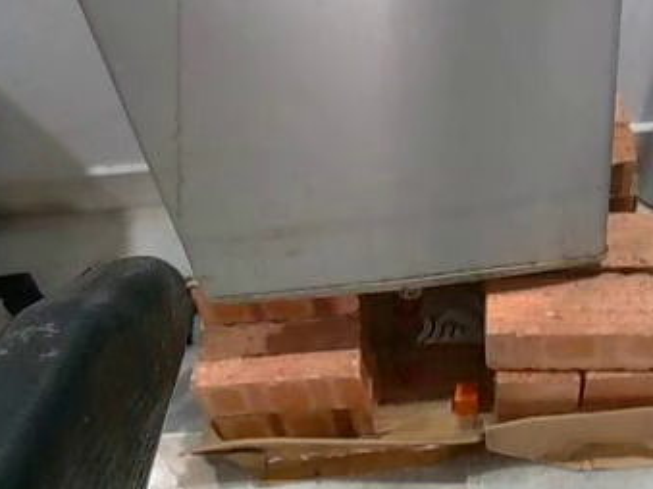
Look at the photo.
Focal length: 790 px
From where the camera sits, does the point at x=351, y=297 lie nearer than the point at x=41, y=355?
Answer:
nope
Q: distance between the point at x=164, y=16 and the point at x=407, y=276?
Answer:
about 35.3 centimetres
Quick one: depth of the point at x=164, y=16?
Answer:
about 66.8 centimetres
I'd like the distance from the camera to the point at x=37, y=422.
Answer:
about 6.5 centimetres
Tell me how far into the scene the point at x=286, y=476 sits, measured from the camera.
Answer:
about 95.0 centimetres
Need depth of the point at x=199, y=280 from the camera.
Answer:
about 86.0 centimetres
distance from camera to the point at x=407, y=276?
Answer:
about 83.1 centimetres
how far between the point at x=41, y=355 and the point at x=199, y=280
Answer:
about 79.6 centimetres
